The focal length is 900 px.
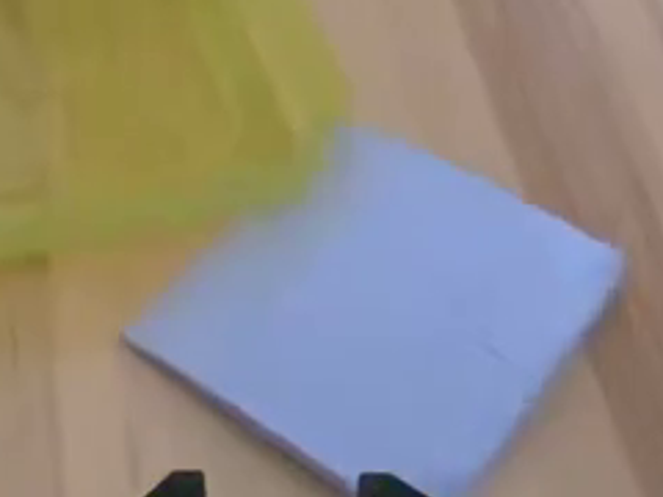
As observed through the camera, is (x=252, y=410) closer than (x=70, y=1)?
Yes

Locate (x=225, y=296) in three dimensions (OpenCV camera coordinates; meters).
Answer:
(-0.024, 0.011, 0.197)

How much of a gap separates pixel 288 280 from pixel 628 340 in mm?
74

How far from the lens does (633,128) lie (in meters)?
0.235

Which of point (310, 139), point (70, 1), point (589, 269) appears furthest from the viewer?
point (70, 1)

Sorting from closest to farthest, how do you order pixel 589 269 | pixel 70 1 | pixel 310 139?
1. pixel 589 269
2. pixel 310 139
3. pixel 70 1

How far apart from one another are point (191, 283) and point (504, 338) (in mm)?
68

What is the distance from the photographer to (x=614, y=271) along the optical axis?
20.3 centimetres

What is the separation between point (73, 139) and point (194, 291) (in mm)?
52

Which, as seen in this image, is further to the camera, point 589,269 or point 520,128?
point 520,128

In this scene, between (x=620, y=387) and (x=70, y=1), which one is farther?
(x=70, y=1)

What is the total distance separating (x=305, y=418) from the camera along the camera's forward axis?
18.1 centimetres

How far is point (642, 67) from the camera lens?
0.805 ft

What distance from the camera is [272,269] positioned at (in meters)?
0.201

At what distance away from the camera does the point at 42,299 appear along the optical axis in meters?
0.196

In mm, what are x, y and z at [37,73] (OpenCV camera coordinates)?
(-75, -45, 228)

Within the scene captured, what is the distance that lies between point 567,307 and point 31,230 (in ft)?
0.389

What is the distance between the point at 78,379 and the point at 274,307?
0.149ft

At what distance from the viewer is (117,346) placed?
192 mm

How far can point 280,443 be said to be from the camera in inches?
7.09

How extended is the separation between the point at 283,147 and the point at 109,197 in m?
0.044

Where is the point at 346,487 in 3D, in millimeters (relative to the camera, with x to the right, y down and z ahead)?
(3, 47, 175)

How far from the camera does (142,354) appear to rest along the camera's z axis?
0.626ft
